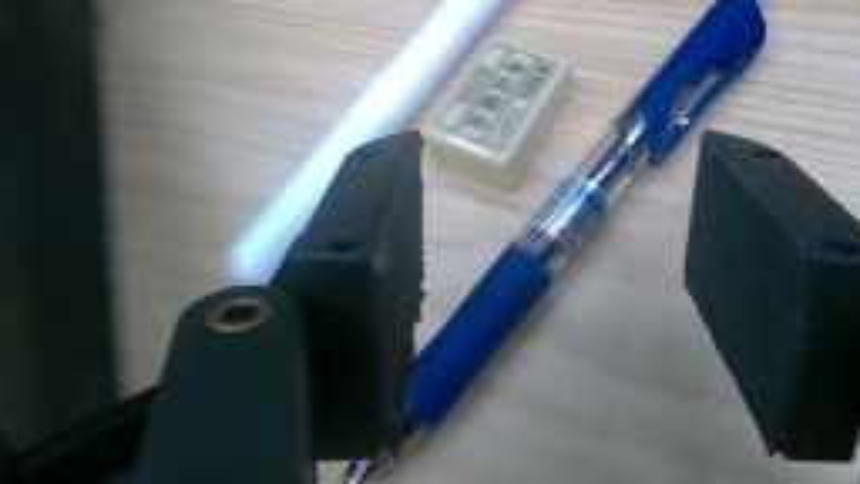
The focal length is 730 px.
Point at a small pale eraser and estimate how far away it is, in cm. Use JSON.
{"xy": [498, 112], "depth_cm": 16.5}
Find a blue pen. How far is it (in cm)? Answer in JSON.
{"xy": [717, 52], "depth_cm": 17.1}
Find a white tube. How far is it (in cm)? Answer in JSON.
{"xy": [394, 95], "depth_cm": 17.5}
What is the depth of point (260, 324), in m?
0.068
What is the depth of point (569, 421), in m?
0.138
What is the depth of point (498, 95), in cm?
16.8
